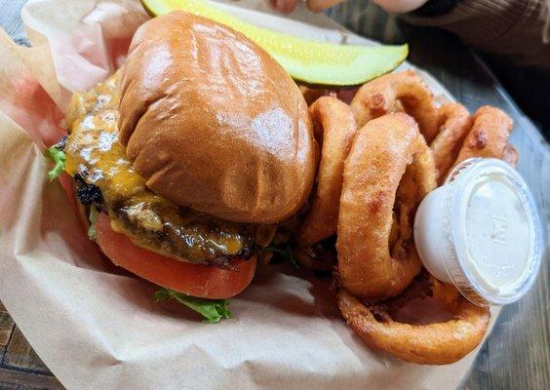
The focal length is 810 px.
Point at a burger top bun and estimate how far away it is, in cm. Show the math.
Pixel: (215, 121)
Edges: (137, 31), (293, 213)
Size in pixels = sqrt((293 - 137)^2 + (213 - 31)^2) = 240 px
Physical size: about 10.2 cm
Distance from the camera = focal length * physical size / size in pixels = 810 * 10.2 / 240 = 34.4 cm
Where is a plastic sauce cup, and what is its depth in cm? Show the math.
Pixel: (481, 232)
Edges: (463, 162), (500, 302)
Size in pixels = sqrt((500 - 463)^2 + (302 - 162)^2) = 145 px
Physical size: about 7.0 cm
Distance from the camera = focal length * physical size / size in pixels = 810 * 7.0 / 145 = 39.1 cm
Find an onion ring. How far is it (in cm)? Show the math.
Pixel: (372, 207)
Edges: (368, 296), (395, 113)
Size in pixels = sqrt((395 - 368)^2 + (296 - 113)^2) = 185 px
Physical size: about 8.6 cm
Distance from the camera = focal length * physical size / size in pixels = 810 * 8.6 / 185 = 37.7 cm
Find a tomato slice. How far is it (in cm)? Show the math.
Pixel: (172, 267)
Edges: (98, 242), (244, 289)
Size in pixels = sqrt((244 - 98)^2 + (289 - 242)^2) = 153 px
Physical size: about 7.0 cm
Distance from the camera = focal length * physical size / size in pixels = 810 * 7.0 / 153 = 37.1 cm
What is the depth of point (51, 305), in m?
0.343
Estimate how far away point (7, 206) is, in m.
0.358
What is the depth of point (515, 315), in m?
0.507
